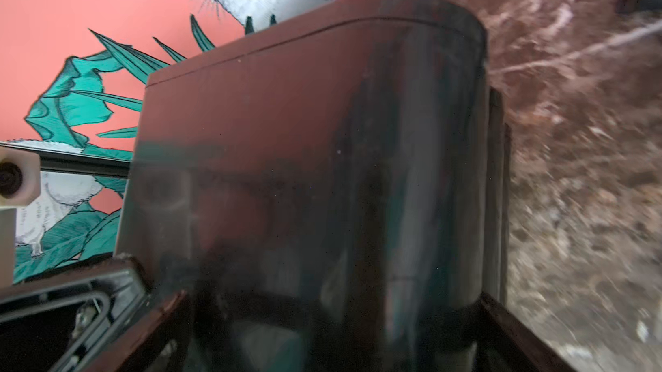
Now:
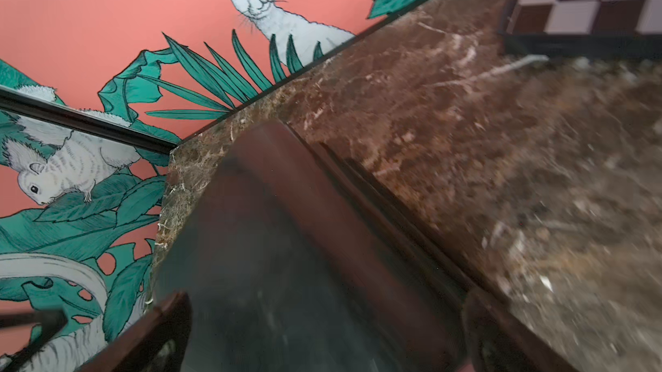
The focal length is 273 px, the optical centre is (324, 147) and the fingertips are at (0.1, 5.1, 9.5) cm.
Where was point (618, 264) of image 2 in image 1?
out of view
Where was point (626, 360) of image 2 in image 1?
out of view
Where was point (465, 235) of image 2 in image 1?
[598, 314]
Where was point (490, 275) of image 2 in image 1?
out of view
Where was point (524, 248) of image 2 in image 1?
out of view
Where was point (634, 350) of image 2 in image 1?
out of view
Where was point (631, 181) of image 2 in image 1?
out of view
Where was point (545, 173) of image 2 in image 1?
out of view
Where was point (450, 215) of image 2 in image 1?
[566, 279]
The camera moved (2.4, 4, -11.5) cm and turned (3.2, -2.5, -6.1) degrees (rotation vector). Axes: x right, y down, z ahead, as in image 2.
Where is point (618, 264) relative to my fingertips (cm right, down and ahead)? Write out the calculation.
Match in image 1: out of view, so can't triangulate
Depth ≈ 20.0 cm
Right of the camera ≈ 21.7 cm
Down from the camera ≈ 8.0 cm
From the fingertips = (right, down, depth) - fingertips = (21.7, 8.0, 20.0) - (0.1, 5.1, 9.5) = (21.6, 2.9, 10.5) cm
Is that point where the fingertips would close? no
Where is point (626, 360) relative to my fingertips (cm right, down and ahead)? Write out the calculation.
Match in image 1: out of view, so can't triangulate
Depth ≈ 18.6 cm
Right of the camera ≈ 20.7 cm
Down from the camera ≈ 13.6 cm
From the fingertips = (right, down, depth) - fingertips = (20.7, 13.6, 18.6) - (0.1, 5.1, 9.5) = (20.6, 8.5, 9.1) cm
Is that point where the fingertips would close? no
